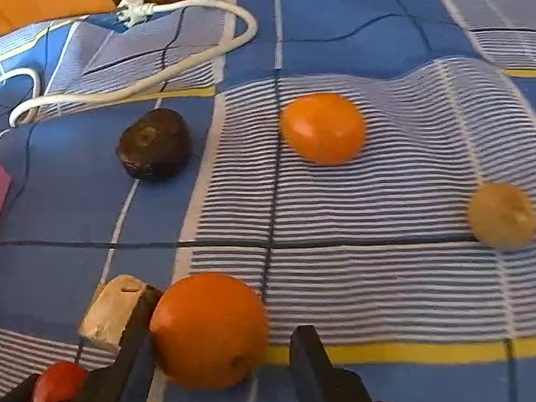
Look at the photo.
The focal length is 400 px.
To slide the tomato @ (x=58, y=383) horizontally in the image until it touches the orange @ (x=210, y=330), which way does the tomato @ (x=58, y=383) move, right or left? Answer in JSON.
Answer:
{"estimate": "right"}
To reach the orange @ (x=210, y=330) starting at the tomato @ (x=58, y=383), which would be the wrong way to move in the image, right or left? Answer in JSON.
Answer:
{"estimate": "left"}
